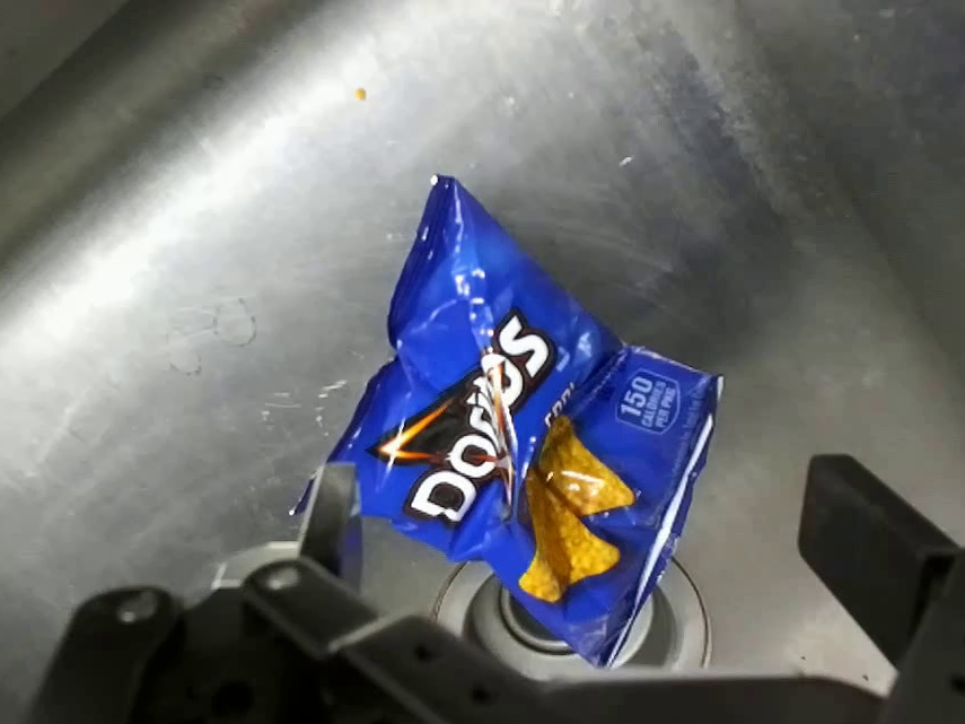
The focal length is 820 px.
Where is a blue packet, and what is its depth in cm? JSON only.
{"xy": [526, 438], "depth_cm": 25.3}
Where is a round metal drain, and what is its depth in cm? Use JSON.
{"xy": [476, 608], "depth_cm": 35.3}
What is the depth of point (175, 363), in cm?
30.5
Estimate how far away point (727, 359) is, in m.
0.298
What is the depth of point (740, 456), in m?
0.310
